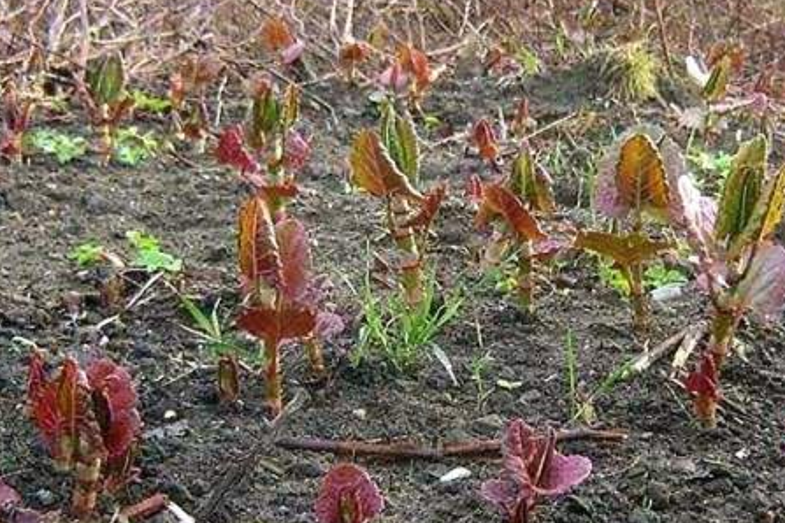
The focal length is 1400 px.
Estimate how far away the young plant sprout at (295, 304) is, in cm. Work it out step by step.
Edges: (252, 195), (274, 414)
True span: about 32.2 cm
Span in pixels = sqrt((274 - 252)^2 + (414 - 195)^2) = 220 px
Depth = focal length * true span / span in pixels = 1400 * 32.2 / 220 = 204.9 cm
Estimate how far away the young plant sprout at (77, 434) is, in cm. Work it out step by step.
Edges: (31, 354), (98, 505)
True span: about 22.3 cm
Span in pixels = sqrt((98 - 31)^2 + (505 - 354)^2) = 165 px
Depth = focal length * true span / span in pixels = 1400 * 22.3 / 165 = 189.2 cm
